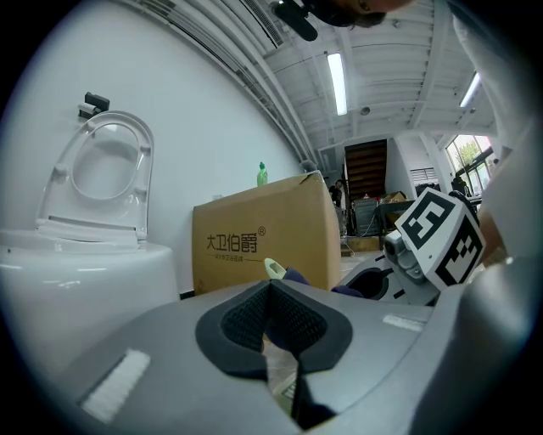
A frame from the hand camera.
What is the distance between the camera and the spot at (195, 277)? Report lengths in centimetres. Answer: Roughly 69.0 centimeters from the viewpoint.
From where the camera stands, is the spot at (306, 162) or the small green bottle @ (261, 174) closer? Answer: The spot at (306, 162) is in front.
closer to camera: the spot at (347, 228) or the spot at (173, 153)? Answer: I'd say the spot at (173, 153).
